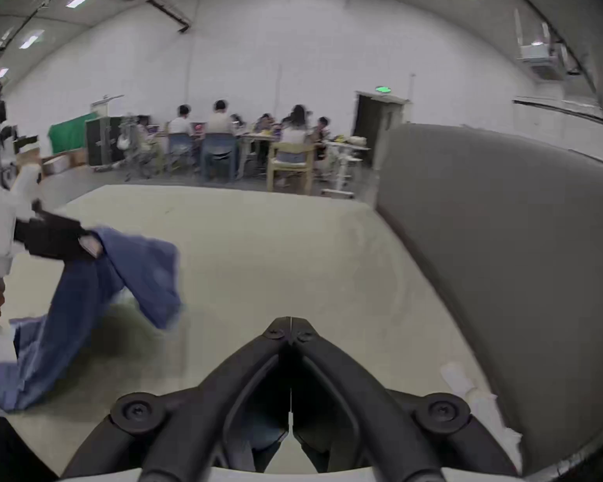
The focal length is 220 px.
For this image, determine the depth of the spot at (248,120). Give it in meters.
Approx. 5.247 meters.
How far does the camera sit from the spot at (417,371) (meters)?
Approx. 0.393 meters.
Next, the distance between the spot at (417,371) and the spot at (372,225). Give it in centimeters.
Approx. 76.0 centimeters.
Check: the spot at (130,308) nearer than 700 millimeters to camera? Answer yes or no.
Yes.
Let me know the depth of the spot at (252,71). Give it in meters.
Approx. 4.598 meters.
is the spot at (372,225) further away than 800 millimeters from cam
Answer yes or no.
Yes.
